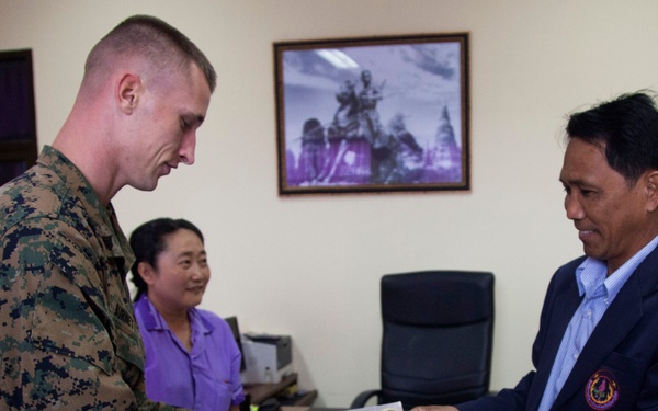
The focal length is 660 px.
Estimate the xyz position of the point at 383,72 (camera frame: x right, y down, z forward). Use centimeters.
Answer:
(30, -72, 357)

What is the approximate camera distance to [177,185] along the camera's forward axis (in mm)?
3865

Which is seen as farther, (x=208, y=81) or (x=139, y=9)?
(x=139, y=9)

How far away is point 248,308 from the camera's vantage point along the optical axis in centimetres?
378

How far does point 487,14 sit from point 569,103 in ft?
2.08

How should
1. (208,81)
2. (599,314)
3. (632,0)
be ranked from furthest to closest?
(632,0) → (599,314) → (208,81)

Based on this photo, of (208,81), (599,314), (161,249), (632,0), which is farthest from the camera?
(632,0)

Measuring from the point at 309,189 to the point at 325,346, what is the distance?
903 millimetres

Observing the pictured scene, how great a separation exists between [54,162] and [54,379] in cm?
38

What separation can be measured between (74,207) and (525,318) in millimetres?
2854

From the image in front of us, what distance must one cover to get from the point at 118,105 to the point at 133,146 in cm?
8

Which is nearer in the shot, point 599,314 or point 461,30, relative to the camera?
point 599,314

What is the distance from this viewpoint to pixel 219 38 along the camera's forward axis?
12.3ft

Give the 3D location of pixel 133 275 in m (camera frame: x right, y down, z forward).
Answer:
(-0.76, 0.27, 2.53)

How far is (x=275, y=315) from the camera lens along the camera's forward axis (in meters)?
3.75

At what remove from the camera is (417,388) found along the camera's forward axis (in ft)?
10.6

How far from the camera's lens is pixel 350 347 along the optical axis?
371cm

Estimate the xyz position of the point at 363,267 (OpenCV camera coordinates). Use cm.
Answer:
(19, 35, 365)

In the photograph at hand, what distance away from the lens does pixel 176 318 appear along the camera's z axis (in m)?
2.51

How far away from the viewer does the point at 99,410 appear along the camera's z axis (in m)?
1.02

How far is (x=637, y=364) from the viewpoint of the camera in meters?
1.43

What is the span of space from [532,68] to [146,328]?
2348 millimetres

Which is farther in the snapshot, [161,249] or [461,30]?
[461,30]
